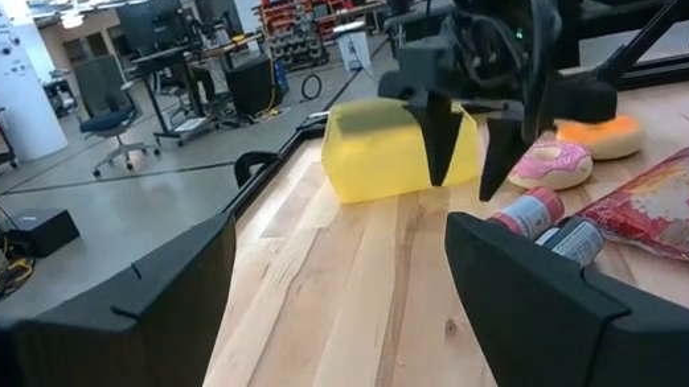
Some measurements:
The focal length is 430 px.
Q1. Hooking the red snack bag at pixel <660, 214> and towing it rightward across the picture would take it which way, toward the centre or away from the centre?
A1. away from the centre

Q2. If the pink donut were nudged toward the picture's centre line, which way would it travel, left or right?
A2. left

